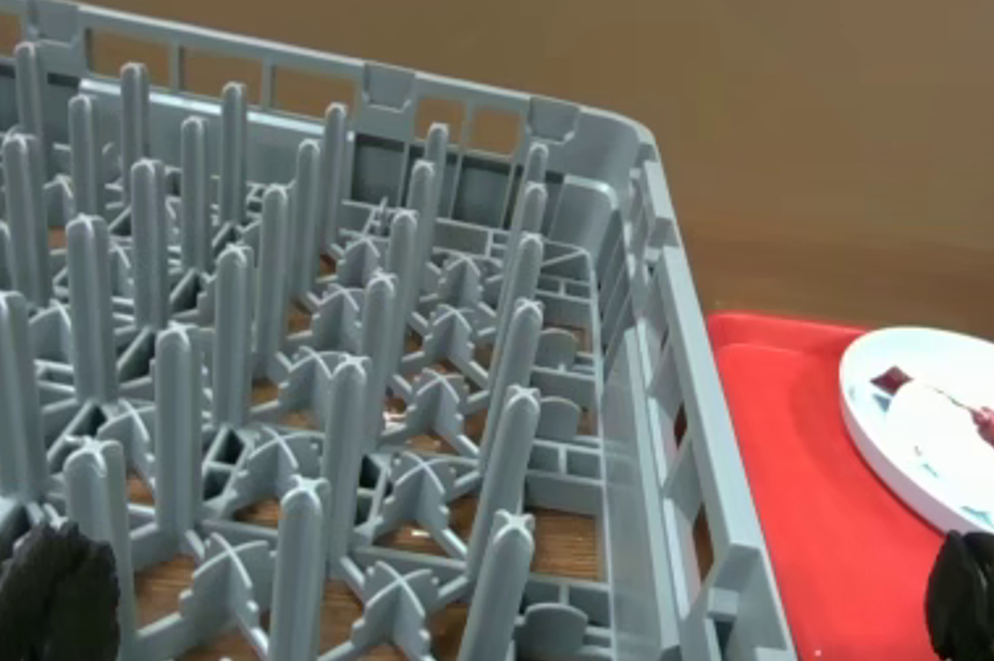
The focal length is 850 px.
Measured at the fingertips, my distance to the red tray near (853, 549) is thirty-one centimetres.
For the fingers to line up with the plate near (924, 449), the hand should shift twenty centimetres right.
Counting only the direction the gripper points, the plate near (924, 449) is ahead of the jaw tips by twenty-seven centimetres.
